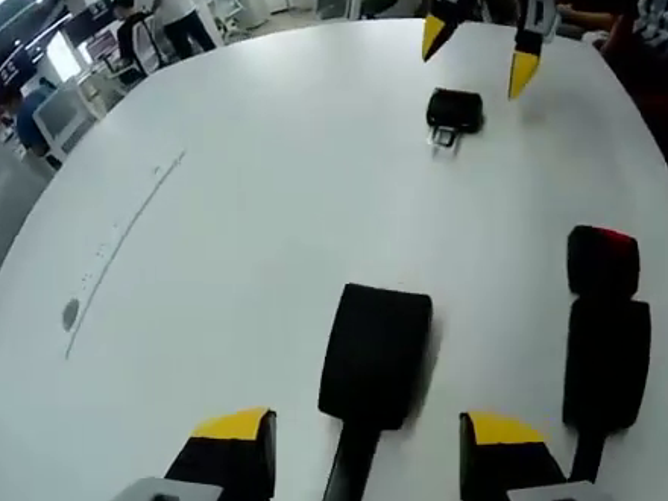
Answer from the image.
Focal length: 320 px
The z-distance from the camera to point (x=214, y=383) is 20.3 centimetres.
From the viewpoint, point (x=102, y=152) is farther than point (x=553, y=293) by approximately 34.5 centimetres.
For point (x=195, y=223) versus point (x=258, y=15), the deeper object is point (x=258, y=15).
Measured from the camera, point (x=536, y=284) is 18.5 centimetres away.
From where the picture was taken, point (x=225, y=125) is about 40.0 centimetres away.
